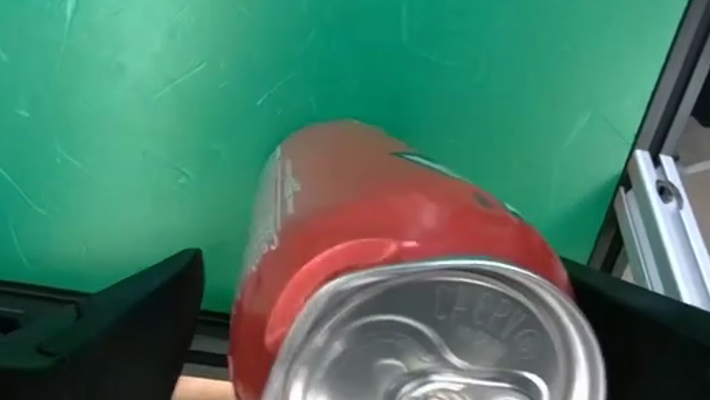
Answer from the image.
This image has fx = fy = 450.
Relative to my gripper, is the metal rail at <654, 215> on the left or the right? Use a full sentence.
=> Compared with the jaws, the metal rail at <654, 215> is off to the right.
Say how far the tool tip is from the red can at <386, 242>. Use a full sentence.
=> Measured at the fingertips, my distance to the red can at <386, 242> is 50 millimeters.
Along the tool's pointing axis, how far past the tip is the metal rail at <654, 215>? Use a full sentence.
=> Depth-wise, along the approach, the metal rail at <654, 215> lies in front of the fingers by 60 millimeters.
